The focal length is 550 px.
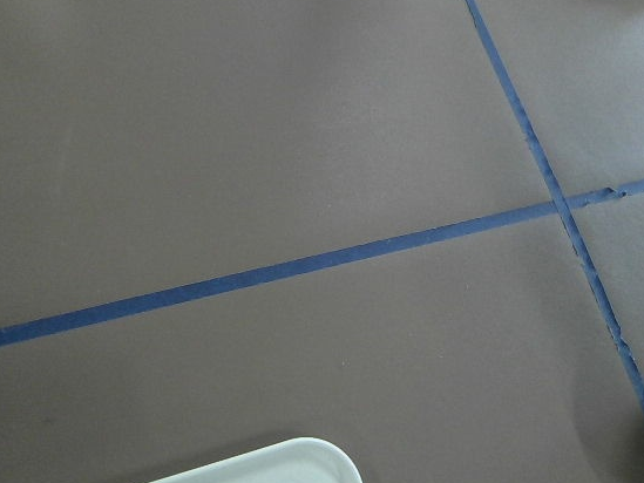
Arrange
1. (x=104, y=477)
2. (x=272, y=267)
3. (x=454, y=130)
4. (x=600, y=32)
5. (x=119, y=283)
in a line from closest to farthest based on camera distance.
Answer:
(x=104, y=477)
(x=119, y=283)
(x=272, y=267)
(x=454, y=130)
(x=600, y=32)

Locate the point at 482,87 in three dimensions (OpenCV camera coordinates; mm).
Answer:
(125, -120, 424)

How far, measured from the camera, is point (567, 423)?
1.139 ft

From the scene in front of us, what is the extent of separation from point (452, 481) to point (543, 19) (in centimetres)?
37.7

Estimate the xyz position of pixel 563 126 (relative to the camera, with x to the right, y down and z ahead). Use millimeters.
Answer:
(190, -91, 428)

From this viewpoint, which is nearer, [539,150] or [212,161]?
[212,161]

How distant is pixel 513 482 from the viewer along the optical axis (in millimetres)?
328

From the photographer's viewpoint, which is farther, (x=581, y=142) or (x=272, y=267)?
(x=581, y=142)

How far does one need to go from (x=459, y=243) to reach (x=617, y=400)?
14.9cm

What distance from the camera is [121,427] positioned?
0.295 metres

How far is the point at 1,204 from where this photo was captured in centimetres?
32.1

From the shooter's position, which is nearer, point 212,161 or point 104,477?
point 104,477

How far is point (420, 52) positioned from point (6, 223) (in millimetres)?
310

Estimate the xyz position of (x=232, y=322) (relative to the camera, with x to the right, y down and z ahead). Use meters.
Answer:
(-0.053, 0.049, 0.326)

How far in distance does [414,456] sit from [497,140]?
237 mm

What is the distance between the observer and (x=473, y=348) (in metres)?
0.351

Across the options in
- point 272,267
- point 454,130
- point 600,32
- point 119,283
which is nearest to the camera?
point 119,283

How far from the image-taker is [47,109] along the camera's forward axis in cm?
34.7

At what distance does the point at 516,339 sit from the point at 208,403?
0.203 meters

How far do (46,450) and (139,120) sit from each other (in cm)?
20.3

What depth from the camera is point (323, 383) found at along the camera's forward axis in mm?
325

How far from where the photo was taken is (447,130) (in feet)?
1.326

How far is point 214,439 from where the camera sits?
30.2cm
